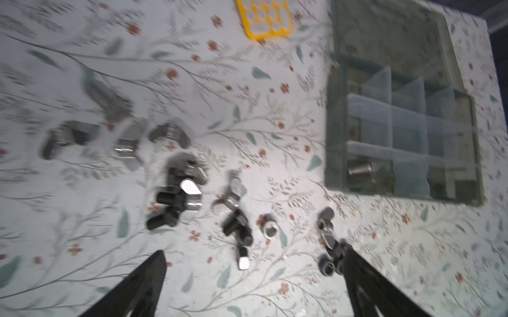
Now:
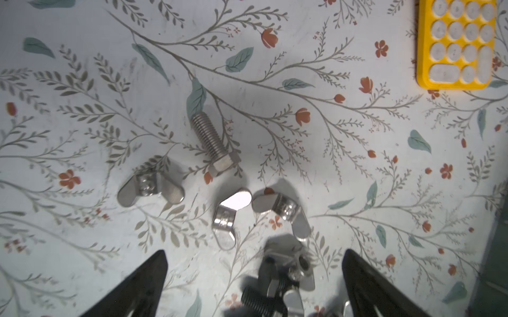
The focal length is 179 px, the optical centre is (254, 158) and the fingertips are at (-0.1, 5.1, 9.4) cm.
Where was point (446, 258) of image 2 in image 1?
[300, 142]
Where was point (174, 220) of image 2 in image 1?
[90, 162]
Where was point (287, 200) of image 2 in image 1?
[169, 125]
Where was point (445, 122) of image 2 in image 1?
[275, 57]
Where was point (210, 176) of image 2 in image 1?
[113, 127]
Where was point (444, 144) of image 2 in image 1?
[278, 72]
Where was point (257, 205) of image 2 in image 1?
[153, 137]
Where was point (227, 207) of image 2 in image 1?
[125, 139]
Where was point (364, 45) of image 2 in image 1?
[203, 20]
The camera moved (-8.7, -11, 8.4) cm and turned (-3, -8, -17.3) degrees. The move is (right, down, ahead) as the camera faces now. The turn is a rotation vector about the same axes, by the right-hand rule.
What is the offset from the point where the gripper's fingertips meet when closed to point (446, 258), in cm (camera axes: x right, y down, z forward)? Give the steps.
In image 1: (300, 142)
Lens distortion: small
Without the rotation = (300, 142) rotated by (3, 8, 17.3) degrees = (332, 151)
Shift in x = 332 − 446 = -114 px
Pixels from centre = 332 − 254 = 78 px
Depth = (focal length × move right − pixels from centre × move ahead) ÷ shift = (179 × (-8.7) − 78 × 8.4) ÷ (-114) = (-1557.3 − 655.2) ÷ (-114) = -2212.5 ÷ (-114) = 19.4 cm
Right of the camera ≈ 21.0 cm
Down from the camera ≈ 10.2 cm
From the fingertips = (right, down, depth) − fingertips = (21.0, 10.2, 19.4) − (-0.1, 5.1, 9.4) = (21.1, 5.1, 10.0) cm
Would closing now pinch that exact spot? no
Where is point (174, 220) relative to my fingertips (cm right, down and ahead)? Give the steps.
In image 1: (90, 162)
Lens distortion: small
Without the rotation = (90, 162) rotated by (3, 8, 17.3) degrees = (137, 112)
Shift in y = 112 − 220 = -108 px
Pixels from centre = 112 − 158 = -46 px
Depth = (focal length × move down − pixels from centre × move ahead) ÷ shift = (179 × (-11) − (-46) × 8.4) ÷ (-108) = (-1969 − (-386.4)) ÷ (-108) = -1582.6 ÷ (-108) = 14.7 cm
Right of the camera ≈ -6.5 cm
Down from the camera ≈ 4.7 cm
From the fingertips = (right, down, depth) − fingertips = (-6.5, 4.7, 14.7) − (-0.1, 5.1, 9.4) = (-6.4, -0.4, 5.3) cm
Would closing now pinch that exact spot? no
